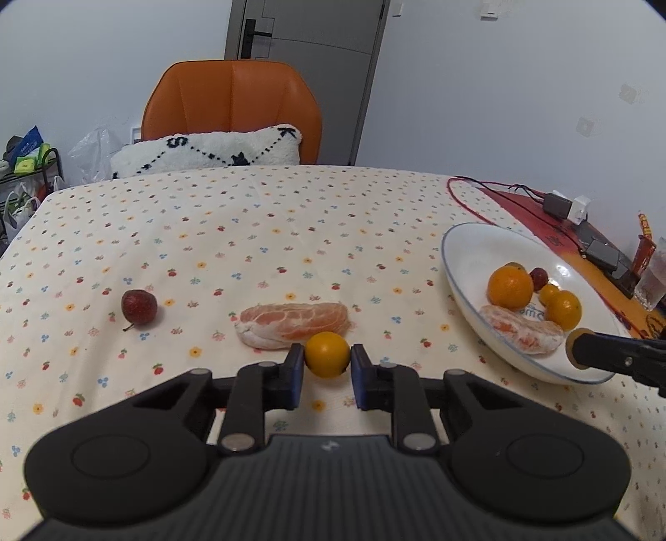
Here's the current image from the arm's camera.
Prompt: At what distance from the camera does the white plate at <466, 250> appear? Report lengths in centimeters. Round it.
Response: 28 cm, roughly.

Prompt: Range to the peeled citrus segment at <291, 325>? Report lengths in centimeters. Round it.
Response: The peeled citrus segment at <291, 325> sits about 18 cm away.

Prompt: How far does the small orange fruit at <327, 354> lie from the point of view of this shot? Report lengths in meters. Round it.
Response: I'd estimate 0.14 m.

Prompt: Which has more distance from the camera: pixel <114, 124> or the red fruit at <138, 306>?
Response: That's pixel <114, 124>.

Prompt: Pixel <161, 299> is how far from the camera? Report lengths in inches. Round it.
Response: Its depth is about 8 in.

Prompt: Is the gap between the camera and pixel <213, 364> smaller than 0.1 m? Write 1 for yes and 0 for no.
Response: 0

